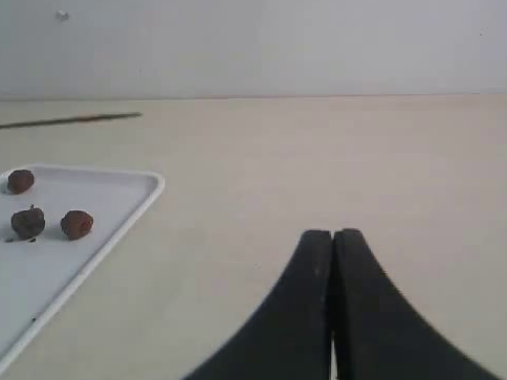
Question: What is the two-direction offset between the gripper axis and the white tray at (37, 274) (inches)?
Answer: In the gripper frame, pointing the fingers straight at the white tray at (37, 274) calls for a shift of 9.2 in left and 7.4 in down.

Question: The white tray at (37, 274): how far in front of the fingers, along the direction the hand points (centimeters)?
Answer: Projected onto the approach axis, the distance from the fingertips to the white tray at (37, 274) comes to 25.3 cm.

